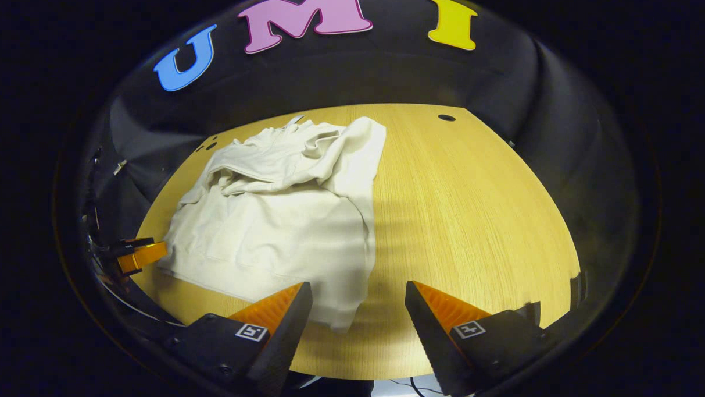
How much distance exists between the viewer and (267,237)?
0.24 m

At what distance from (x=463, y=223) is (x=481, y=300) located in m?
0.13

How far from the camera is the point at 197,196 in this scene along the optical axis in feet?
1.05

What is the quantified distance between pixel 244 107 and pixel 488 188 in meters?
0.80

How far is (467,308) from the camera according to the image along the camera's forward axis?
3.18 inches

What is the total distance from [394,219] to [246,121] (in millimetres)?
723

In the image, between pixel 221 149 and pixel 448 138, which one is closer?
pixel 448 138

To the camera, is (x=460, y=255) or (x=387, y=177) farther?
(x=387, y=177)

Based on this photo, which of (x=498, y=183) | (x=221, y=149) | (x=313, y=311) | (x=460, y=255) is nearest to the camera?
(x=313, y=311)

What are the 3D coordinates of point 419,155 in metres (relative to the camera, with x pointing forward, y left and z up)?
(0.350, -0.134, 0.099)

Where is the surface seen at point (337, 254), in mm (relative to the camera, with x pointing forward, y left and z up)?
(215, 18, -76)

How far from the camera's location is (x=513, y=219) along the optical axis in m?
0.22

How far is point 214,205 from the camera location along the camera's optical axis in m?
0.30

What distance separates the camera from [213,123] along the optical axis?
22.62 inches

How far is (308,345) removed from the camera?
0.461 feet

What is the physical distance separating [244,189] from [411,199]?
0.943 feet

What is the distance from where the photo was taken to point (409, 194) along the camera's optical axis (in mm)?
282

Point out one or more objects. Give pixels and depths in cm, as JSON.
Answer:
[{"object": "garment", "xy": [274, 215], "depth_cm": 27.1}]
